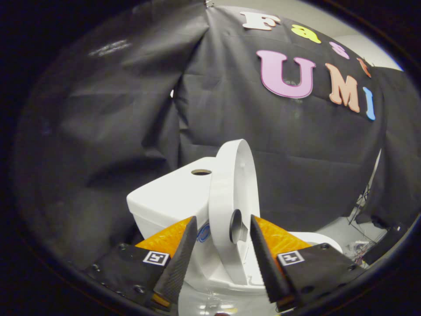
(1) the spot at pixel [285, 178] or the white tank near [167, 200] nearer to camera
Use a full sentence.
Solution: Between the spot at pixel [285, 178] and the white tank near [167, 200], the one more in the foreground is the white tank near [167, 200].
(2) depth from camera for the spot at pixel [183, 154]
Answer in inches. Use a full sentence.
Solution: Measured from the camera, the spot at pixel [183, 154] is 24.2 in away.
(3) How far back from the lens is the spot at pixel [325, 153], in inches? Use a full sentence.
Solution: The camera is separated from the spot at pixel [325, 153] by 22.9 in.
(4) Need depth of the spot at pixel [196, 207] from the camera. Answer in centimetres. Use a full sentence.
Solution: The camera is separated from the spot at pixel [196, 207] by 16.6 cm.
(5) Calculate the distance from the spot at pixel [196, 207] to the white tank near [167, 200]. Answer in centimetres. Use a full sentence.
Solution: The distance separating the spot at pixel [196, 207] and the white tank near [167, 200] is roughly 4.3 cm.
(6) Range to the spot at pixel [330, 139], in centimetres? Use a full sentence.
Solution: In this image, the depth of the spot at pixel [330, 139] is roughly 56.1 cm.
